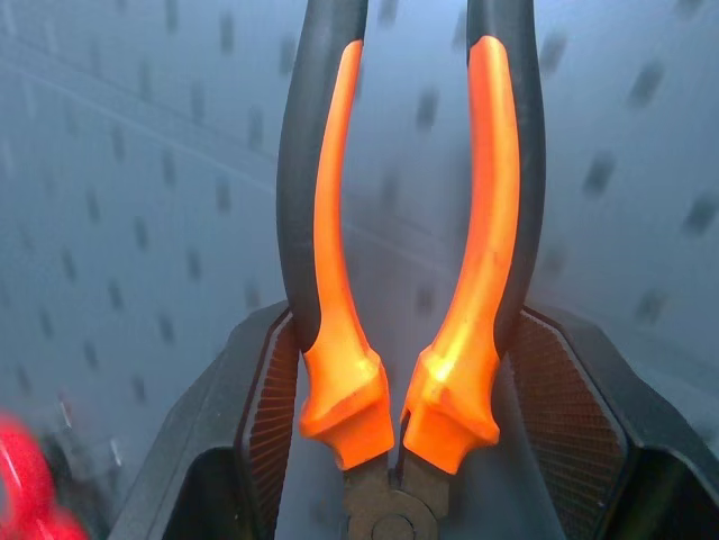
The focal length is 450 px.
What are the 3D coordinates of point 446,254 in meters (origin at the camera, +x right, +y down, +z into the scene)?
(0.026, -0.004, 0.123)

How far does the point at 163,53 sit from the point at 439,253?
0.370 ft

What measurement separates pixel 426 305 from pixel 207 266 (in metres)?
0.072

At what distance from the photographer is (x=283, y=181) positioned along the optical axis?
76mm

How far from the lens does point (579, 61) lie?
105mm

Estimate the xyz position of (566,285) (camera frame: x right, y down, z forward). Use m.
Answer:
(0.054, 0.004, 0.111)

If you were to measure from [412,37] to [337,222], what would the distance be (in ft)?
0.227

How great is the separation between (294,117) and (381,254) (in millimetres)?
61

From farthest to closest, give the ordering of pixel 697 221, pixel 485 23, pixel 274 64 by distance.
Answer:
pixel 274 64
pixel 697 221
pixel 485 23

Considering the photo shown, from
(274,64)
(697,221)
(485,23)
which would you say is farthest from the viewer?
(274,64)

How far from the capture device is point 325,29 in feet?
0.237

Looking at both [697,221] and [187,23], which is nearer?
[697,221]

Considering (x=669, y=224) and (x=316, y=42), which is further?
(x=669, y=224)

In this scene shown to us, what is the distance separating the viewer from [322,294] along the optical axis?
0.080 metres

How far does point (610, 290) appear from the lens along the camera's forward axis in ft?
0.354

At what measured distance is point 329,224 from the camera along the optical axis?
0.077 metres

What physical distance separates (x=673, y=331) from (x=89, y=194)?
0.185 metres

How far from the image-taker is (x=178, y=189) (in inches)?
5.80

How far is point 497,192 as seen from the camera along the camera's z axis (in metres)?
0.075

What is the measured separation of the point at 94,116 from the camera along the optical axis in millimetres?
156

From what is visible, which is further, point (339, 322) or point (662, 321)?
point (662, 321)

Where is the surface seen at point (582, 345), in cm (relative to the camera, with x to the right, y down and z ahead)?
(3.8, 1.3, 7.3)

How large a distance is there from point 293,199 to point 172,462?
44mm
